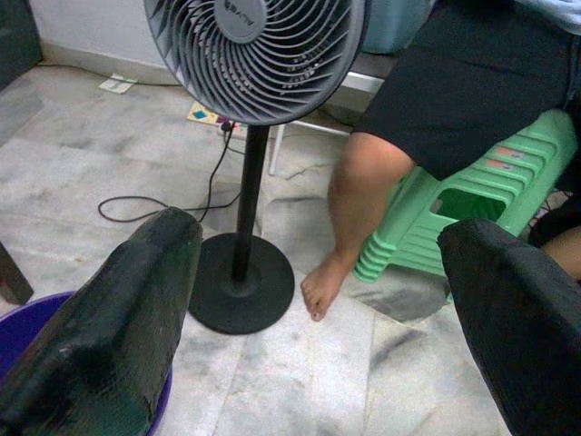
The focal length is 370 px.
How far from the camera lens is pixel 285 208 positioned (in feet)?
3.790

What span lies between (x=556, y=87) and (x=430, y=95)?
210 millimetres

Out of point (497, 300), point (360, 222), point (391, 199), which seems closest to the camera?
point (497, 300)

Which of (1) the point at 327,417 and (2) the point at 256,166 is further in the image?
(1) the point at 327,417

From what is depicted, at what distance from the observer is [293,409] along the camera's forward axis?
78.2 cm

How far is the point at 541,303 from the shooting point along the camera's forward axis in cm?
6.3

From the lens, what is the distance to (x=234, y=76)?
44.6 centimetres

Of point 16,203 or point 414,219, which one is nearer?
point 414,219

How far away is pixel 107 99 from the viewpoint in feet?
4.398

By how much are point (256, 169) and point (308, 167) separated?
63.2 centimetres

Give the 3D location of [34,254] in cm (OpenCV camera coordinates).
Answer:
(-62.4, 9.2, 90.2)

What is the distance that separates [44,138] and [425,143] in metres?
1.142

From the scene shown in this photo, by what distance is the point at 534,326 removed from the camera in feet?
0.212

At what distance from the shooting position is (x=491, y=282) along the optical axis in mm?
78

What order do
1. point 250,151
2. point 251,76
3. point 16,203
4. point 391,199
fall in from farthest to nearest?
point 16,203 → point 391,199 → point 250,151 → point 251,76

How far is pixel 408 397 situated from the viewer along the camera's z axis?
837 millimetres

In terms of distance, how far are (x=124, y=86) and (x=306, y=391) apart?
1.254 meters

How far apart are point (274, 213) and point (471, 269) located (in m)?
1.054

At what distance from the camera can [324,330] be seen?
909 millimetres

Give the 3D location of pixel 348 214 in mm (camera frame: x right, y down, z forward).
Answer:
(112, -3, 743)

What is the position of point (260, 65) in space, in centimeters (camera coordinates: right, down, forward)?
(-3.6, -17.5, 43.1)

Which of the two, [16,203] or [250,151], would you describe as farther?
[16,203]

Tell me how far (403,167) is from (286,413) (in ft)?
1.809
